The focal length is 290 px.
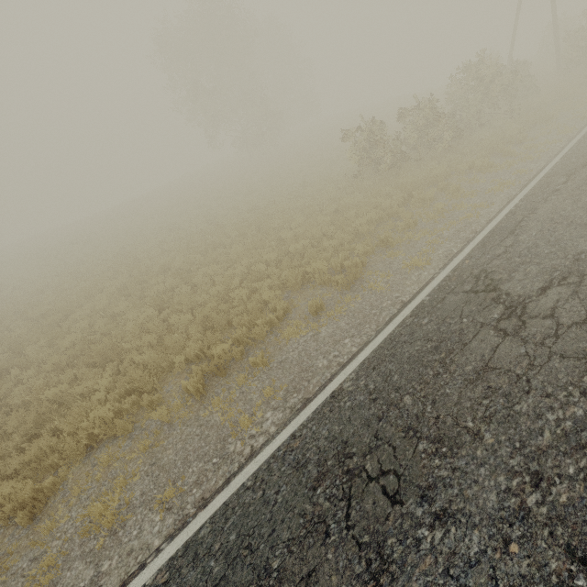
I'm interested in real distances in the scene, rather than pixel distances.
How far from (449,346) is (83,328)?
11.8 meters

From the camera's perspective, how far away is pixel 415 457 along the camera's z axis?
153 inches

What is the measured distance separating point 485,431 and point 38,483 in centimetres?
754

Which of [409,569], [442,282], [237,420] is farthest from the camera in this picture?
[442,282]

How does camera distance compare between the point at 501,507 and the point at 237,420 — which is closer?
the point at 501,507

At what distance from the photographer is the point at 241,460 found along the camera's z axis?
4832 millimetres

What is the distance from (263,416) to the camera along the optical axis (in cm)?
544

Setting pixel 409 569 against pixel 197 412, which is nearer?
pixel 409 569

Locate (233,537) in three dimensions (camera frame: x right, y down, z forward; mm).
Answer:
(-783, 3186, 3826)

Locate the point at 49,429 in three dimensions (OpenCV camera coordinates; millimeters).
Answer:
(-5797, 3230, 6961)

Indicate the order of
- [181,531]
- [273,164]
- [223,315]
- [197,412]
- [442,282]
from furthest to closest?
[273,164] > [223,315] > [442,282] > [197,412] > [181,531]

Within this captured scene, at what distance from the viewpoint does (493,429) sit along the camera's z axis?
3834 millimetres

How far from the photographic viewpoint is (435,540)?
10.3ft

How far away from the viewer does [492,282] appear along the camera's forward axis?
6.11 meters

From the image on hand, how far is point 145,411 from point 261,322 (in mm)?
3214

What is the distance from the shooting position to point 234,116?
3111cm

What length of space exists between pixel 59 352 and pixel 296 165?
67.9 ft

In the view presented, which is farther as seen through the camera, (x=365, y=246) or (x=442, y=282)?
(x=365, y=246)

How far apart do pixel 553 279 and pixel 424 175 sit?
8.75 meters

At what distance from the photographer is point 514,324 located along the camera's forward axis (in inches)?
200

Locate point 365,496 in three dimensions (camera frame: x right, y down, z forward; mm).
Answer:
(908, 2562, 3701)
